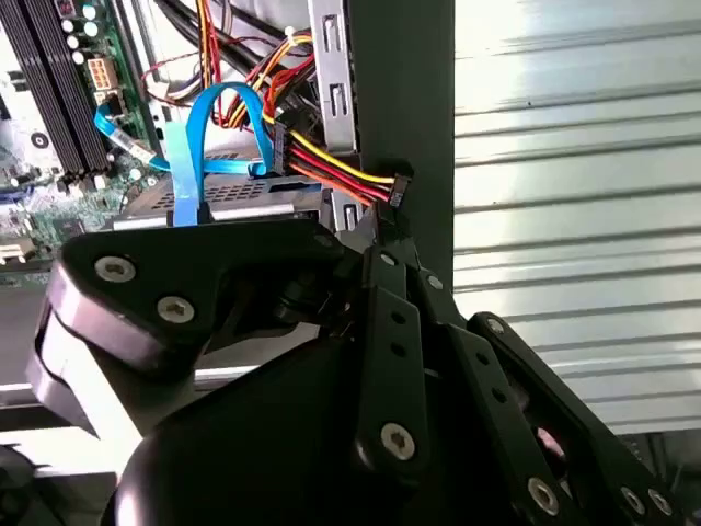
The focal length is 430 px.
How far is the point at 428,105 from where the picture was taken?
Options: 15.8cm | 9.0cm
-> 15.8cm
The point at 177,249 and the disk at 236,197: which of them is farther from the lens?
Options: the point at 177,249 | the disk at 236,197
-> the disk at 236,197
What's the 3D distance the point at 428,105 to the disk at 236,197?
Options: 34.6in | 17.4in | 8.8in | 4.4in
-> 4.4in
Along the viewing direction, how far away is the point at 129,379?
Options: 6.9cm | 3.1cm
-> 6.9cm
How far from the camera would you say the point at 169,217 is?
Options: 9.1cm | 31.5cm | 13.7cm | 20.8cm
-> 20.8cm
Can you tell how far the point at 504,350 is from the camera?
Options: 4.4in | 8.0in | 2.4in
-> 4.4in
